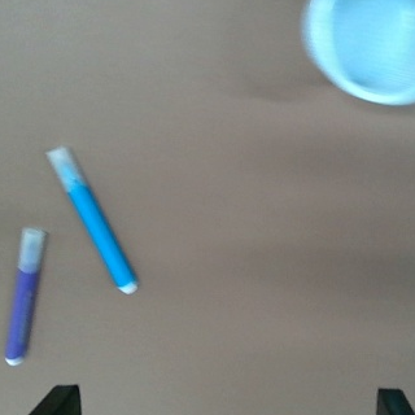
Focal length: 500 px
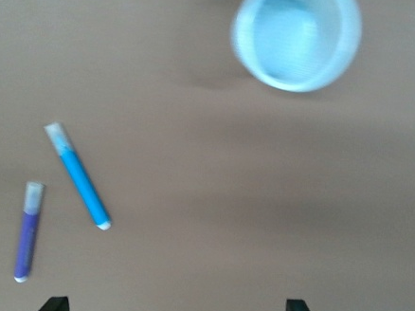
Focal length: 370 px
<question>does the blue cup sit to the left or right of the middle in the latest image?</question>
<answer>right</answer>
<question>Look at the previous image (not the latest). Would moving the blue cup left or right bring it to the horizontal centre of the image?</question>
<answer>left</answer>
